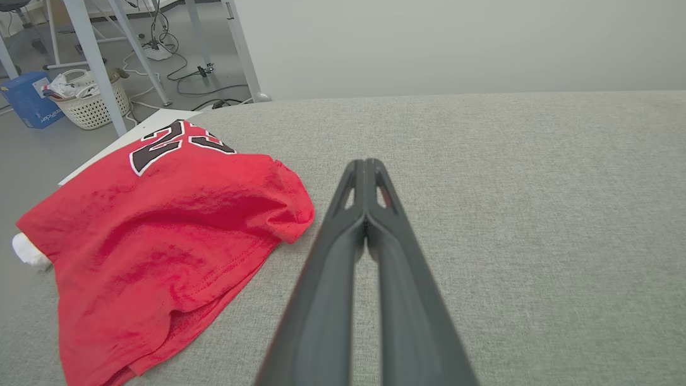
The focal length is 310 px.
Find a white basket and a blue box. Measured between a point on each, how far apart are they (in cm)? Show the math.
White basket: pixel (84, 110), depth ≈ 112.1 cm
Blue box: pixel (34, 107), depth ≈ 117.3 cm
Gap in the image plane ≈ 27.0 cm
Depth gap = 117.3 - 112.1 = 5.2 cm
Straight-line distance = √(gap in the image plane² + depth gap²) = √(27.0² + 5.2²) = 27.5 cm
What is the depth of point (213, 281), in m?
0.228
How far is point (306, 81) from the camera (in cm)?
71.3
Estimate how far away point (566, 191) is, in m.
0.273
